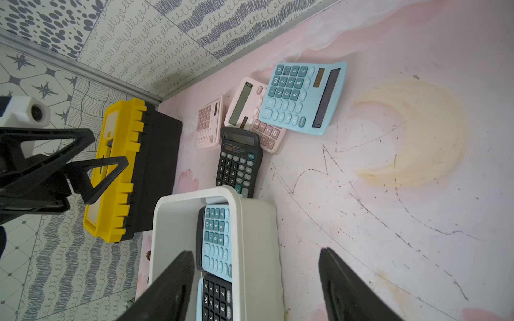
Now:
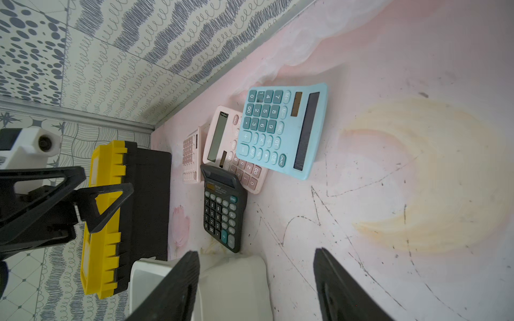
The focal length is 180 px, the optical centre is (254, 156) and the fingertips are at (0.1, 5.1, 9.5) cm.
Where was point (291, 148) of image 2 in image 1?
[311, 112]
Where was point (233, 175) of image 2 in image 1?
[255, 134]
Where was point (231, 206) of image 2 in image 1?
[248, 162]
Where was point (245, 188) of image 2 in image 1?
[263, 148]
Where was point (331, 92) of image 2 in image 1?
[348, 71]
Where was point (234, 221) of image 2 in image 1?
[250, 175]
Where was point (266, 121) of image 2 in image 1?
[290, 90]
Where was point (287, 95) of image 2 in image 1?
[311, 70]
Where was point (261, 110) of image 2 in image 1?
[286, 81]
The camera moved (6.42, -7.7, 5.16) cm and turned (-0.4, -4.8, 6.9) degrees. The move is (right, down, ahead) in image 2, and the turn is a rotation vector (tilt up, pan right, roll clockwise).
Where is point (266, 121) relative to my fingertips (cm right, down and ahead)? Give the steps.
Same point in image 1: (290, 90)
Lens distortion: small, but non-square pixels can throw off triangulation
Estimated depth ≈ 28.3 cm
Right of the camera ≈ 1.8 cm
Down from the camera ≈ -5.3 cm
Offset = (right, down, depth) - fingertips = (1.8, -5.3, 28.3) - (0.1, 5.1, 9.5) = (1.7, -10.4, 18.8) cm
Would the fingertips close on that exact spot? no
